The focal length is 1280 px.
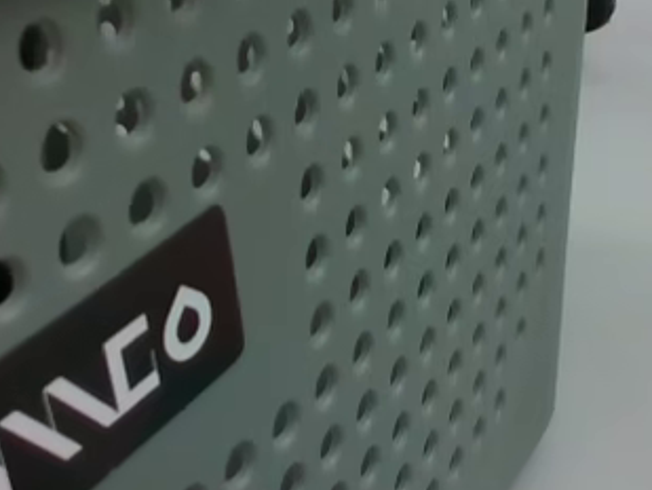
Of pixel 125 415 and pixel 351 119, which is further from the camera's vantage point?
pixel 351 119

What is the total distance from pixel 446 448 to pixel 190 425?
0.079 m

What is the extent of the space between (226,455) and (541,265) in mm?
109

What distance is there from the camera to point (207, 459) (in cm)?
15.7

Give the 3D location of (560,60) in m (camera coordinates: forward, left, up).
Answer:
(0.236, -0.043, 0.034)

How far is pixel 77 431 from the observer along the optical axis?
0.135 m

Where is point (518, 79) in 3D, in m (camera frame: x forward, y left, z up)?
(0.219, -0.033, 0.028)

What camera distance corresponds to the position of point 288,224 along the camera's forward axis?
0.161m

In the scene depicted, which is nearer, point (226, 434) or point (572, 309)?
point (226, 434)

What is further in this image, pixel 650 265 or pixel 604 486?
pixel 650 265

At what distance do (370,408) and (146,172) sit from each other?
0.070m

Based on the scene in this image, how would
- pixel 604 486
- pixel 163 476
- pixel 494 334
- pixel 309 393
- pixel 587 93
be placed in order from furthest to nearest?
pixel 587 93 → pixel 604 486 → pixel 494 334 → pixel 309 393 → pixel 163 476

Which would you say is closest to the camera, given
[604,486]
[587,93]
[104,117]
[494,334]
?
[104,117]

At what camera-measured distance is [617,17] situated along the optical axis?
0.556 metres

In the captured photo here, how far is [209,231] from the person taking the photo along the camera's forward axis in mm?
147

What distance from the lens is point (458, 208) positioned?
0.207 m

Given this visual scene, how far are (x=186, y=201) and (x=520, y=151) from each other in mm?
99

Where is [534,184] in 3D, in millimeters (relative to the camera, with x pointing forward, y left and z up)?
(237, -39, 11)

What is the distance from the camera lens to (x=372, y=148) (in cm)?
17.7

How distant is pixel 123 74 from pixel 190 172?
1.7cm

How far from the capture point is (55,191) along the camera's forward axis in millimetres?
126

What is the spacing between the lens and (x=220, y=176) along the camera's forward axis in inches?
5.80

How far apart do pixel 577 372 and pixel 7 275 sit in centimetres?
21.7
